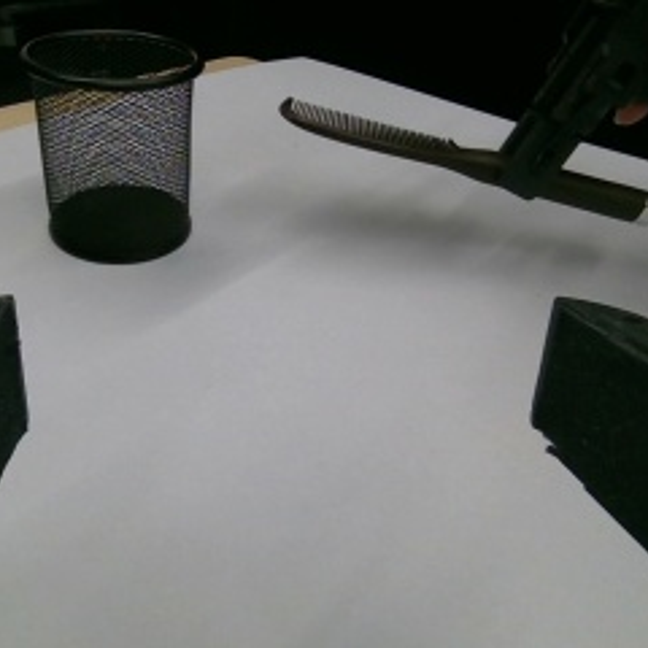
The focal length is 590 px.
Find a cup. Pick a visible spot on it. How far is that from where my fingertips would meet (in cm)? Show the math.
Where the fingertips would meet: at (295, 334), depth ≈ 11.2 cm
Cup: at (93, 176), depth ≈ 29.1 cm
Ahead = object depth - fingertip depth = 29.1 - 11.2 = 17.9 cm
Right of the fingertips ≈ -8.4 cm
Down from the fingertips ≈ -7.5 cm
Distance = sqrt(ahead^2 + right^2 + down^2) = sqrt(17.9^2 + (-8.4)^2 + (-7.5)^2) = 21.1 cm
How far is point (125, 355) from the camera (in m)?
0.268
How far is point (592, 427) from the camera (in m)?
0.088
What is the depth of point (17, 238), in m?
0.335
